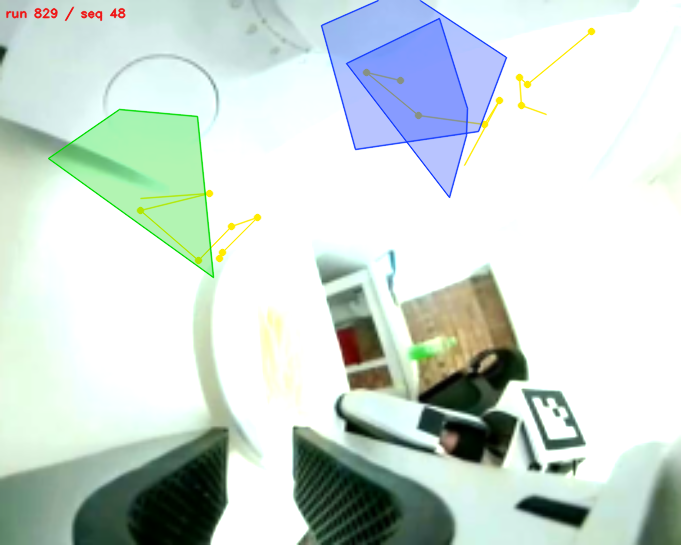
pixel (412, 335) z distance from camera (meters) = 1.958
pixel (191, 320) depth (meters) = 0.111
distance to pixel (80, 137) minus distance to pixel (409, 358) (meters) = -1.082
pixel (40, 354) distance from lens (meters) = 0.043
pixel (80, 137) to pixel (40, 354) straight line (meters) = 0.077
